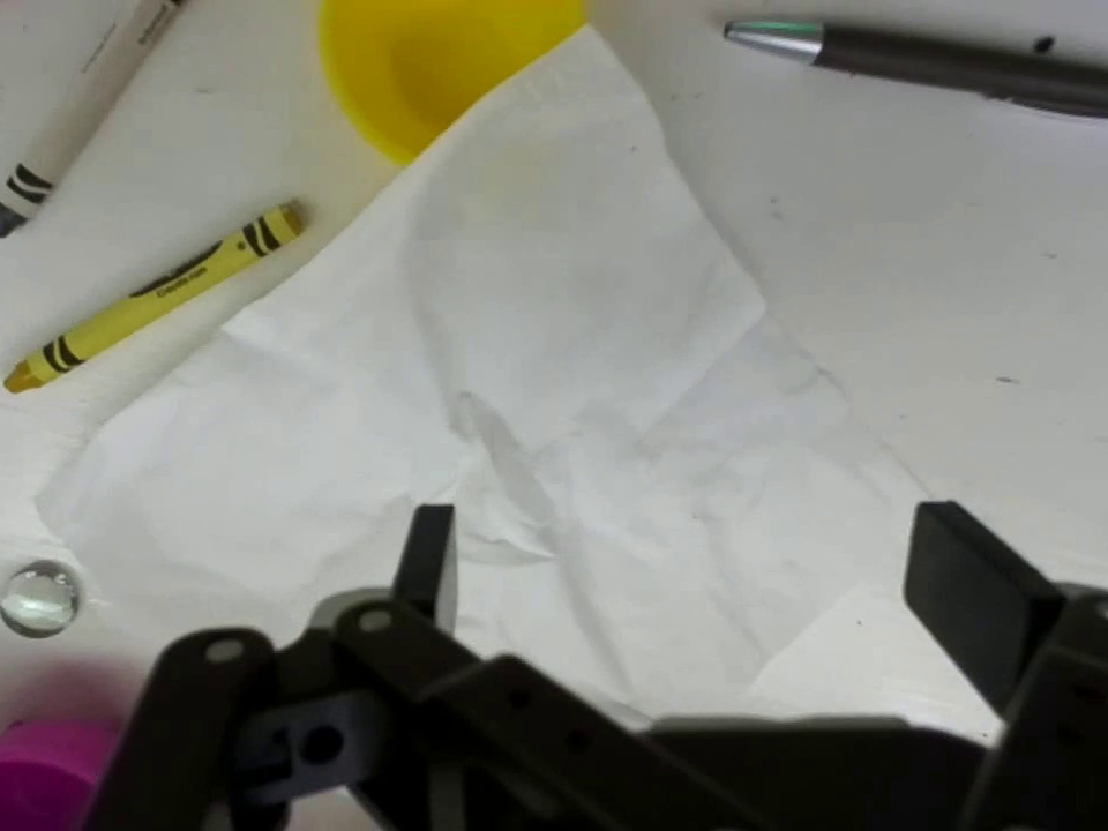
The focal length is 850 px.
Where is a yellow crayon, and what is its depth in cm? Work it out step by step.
Location: (272, 229)
Edge pixels: (6, 388), (298, 215)
Apparent size = √((298 − 6)² + (388 − 215)²) = 339 px
Actual size ≈ 8.9 cm
Depth = focal length × actual size / apparent size = 850 × 8.9 / 339 = 22.3 cm
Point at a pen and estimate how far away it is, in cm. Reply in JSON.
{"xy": [1037, 82], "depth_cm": 23.2}
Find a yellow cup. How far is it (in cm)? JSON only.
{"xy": [416, 53], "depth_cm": 21.0}
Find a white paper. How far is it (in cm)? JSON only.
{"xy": [518, 361], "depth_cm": 23.6}
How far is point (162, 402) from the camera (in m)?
0.230
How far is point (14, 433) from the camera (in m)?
0.231
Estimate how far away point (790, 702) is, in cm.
27.7
